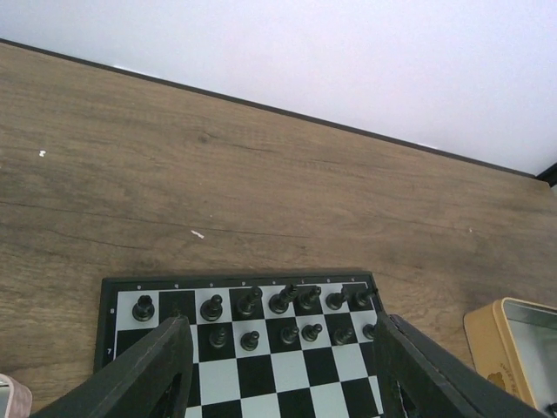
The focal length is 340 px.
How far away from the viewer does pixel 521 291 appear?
0.50 m

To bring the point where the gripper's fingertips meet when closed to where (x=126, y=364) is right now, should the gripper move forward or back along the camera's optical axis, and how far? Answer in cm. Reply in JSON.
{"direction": "back", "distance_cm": 3.0}

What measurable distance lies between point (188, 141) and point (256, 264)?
0.18 meters

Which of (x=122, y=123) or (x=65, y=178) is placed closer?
(x=65, y=178)

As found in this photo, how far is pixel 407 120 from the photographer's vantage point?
2.002ft

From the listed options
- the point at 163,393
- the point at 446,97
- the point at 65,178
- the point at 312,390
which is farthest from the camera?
the point at 446,97

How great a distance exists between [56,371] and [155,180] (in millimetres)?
204

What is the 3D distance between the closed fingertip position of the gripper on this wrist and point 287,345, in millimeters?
236

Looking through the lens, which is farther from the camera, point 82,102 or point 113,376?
point 82,102

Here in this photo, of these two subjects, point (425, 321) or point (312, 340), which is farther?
point (425, 321)

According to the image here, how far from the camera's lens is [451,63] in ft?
1.72

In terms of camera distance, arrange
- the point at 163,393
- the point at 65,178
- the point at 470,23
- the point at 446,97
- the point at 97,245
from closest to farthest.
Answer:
1. the point at 163,393
2. the point at 97,245
3. the point at 65,178
4. the point at 470,23
5. the point at 446,97

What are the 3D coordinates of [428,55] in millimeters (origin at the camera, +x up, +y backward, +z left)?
(236, -509, -221)

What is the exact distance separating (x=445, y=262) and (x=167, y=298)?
14.75 inches

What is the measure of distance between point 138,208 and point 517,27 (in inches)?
22.35

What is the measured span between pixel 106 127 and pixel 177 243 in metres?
0.17

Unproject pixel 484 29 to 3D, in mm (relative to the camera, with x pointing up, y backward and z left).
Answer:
(261, -482, -290)

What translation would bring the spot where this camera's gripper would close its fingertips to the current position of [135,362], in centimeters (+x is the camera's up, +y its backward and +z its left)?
(0.6, 3.0, 2.9)

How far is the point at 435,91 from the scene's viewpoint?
563 millimetres

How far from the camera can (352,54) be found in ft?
1.64

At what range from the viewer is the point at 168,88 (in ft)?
1.56

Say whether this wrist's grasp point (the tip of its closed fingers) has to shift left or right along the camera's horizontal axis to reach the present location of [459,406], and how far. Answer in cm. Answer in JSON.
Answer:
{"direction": "right", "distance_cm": 2.7}

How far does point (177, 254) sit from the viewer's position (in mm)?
344

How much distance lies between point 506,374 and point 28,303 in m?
0.46

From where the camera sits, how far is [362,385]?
31.7 cm

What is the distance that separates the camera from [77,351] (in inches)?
10.53

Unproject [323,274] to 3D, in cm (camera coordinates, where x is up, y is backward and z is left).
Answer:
(-6.8, -37.3, -4.5)
